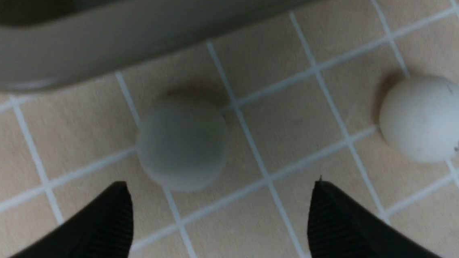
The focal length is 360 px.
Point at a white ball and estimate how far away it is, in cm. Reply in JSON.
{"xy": [425, 110], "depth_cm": 16.8}
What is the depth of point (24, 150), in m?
0.169
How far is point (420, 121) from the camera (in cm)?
16.8
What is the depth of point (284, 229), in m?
0.181
